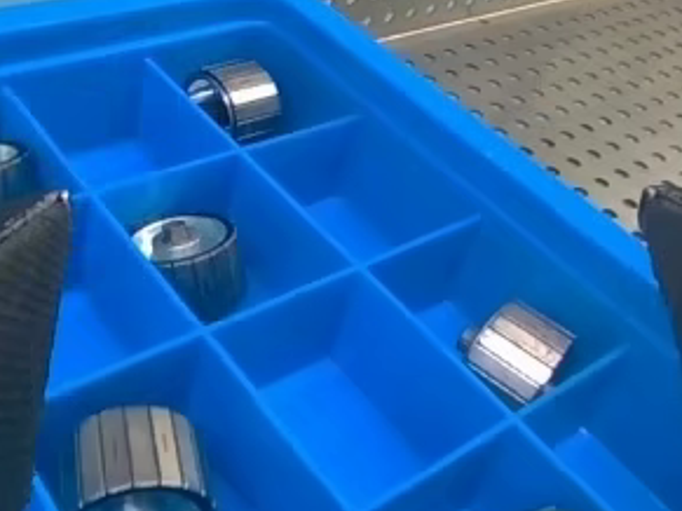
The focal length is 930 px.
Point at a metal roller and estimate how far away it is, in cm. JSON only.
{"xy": [519, 350], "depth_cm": 23.5}
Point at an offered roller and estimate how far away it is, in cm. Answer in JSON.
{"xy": [139, 502], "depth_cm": 18.4}
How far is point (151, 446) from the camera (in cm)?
18.9
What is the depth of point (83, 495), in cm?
18.1
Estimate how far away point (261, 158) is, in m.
0.284
